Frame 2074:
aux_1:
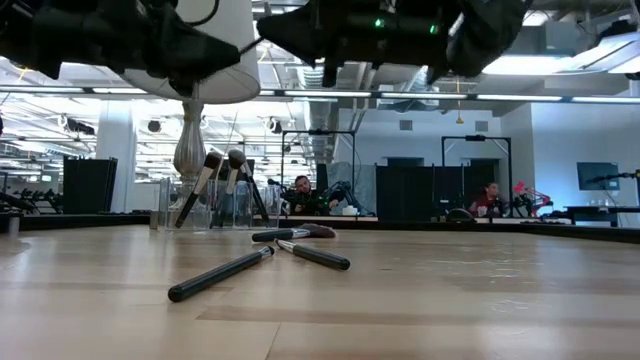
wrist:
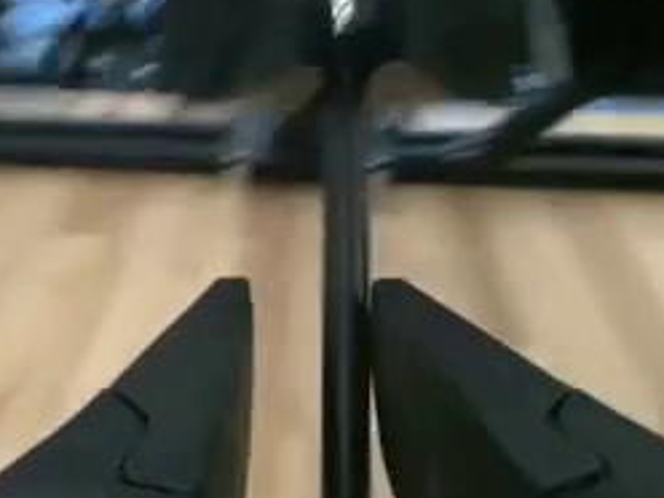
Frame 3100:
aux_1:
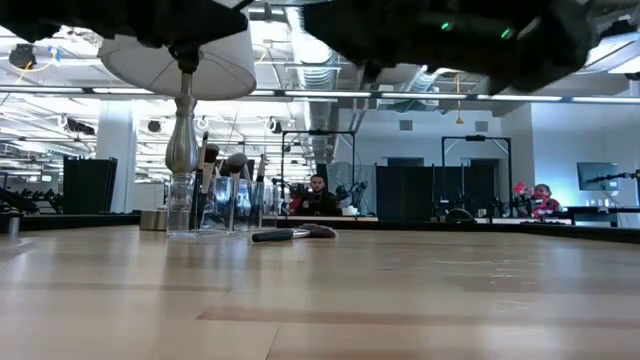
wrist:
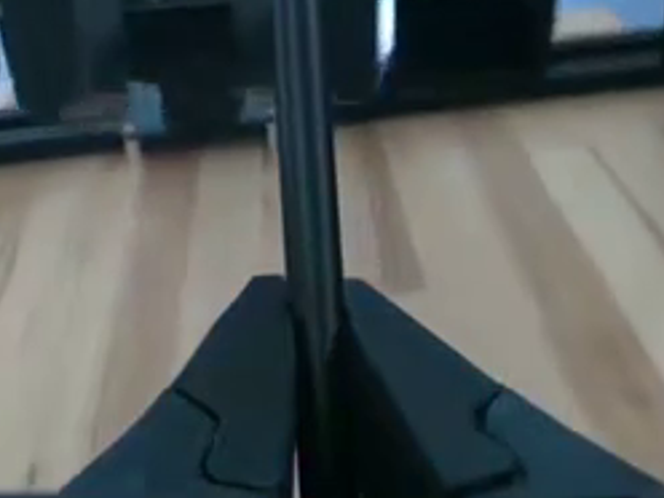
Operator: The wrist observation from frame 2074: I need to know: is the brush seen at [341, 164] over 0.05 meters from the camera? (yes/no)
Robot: yes
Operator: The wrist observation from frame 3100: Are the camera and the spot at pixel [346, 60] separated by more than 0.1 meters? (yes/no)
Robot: yes
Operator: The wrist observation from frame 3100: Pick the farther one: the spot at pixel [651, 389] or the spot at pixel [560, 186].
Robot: The spot at pixel [560, 186] sits farther back.
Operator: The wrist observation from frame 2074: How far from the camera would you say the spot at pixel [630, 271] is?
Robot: It's about 0.576 meters away.
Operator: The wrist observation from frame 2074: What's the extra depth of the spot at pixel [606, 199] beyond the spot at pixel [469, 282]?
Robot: 0.123 meters, approximately.
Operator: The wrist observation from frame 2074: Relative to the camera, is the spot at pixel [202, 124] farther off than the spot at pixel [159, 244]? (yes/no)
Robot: yes
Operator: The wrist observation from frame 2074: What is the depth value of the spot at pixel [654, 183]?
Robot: Maybe 0.689 meters.
